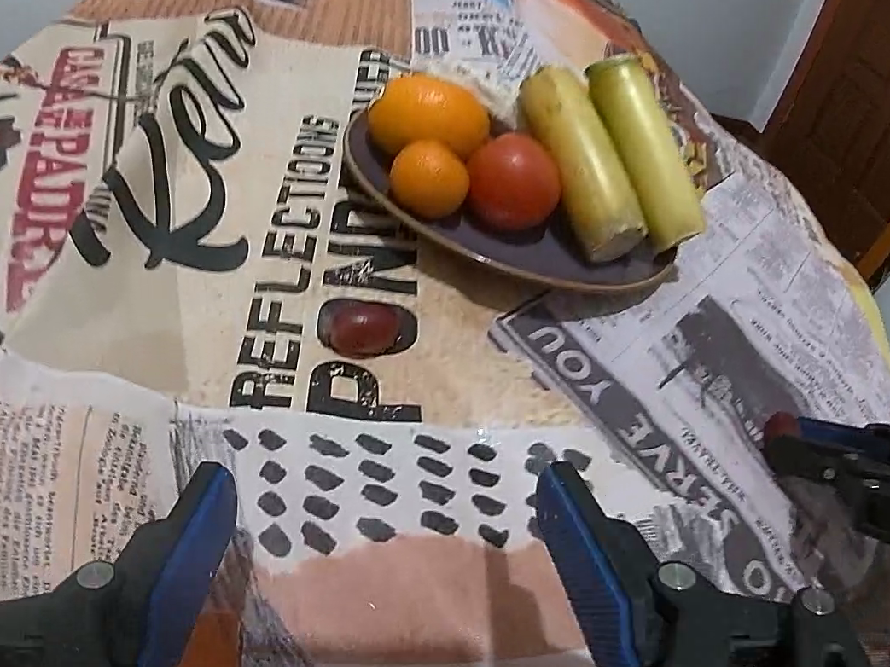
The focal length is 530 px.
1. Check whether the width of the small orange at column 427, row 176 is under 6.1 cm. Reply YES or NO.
YES
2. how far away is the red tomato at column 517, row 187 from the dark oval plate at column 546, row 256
3.9 cm
